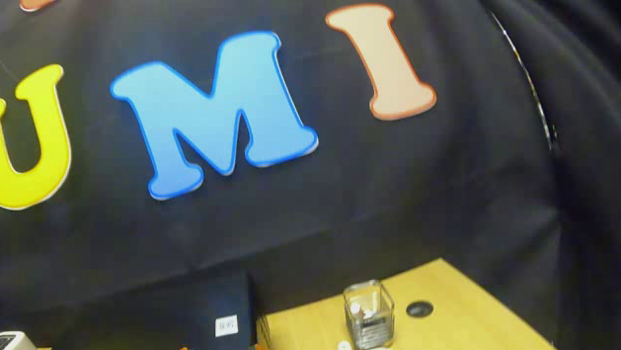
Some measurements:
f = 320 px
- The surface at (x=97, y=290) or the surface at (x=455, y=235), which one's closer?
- the surface at (x=97, y=290)
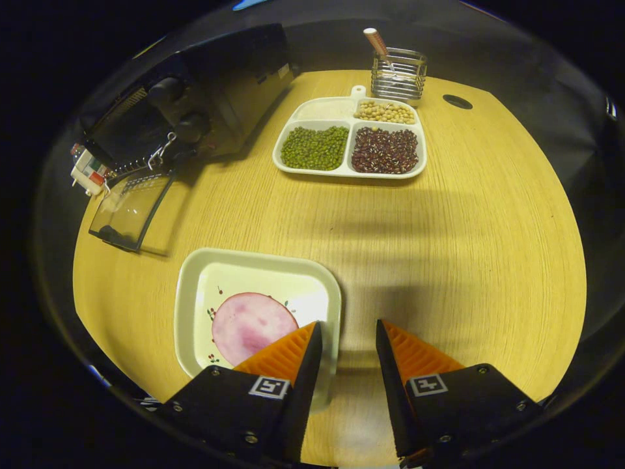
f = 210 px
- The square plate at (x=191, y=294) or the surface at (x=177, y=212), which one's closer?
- the square plate at (x=191, y=294)
